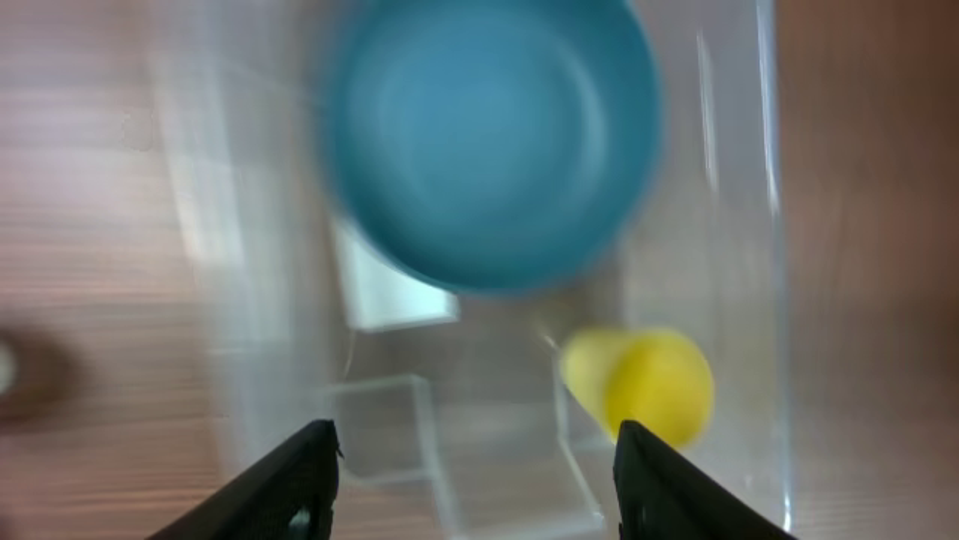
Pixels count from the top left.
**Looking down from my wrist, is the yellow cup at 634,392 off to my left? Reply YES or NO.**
NO

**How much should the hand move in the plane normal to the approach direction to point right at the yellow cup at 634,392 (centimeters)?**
right: 8.5, then down: 10.4

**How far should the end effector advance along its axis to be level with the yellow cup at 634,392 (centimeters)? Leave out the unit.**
13.9

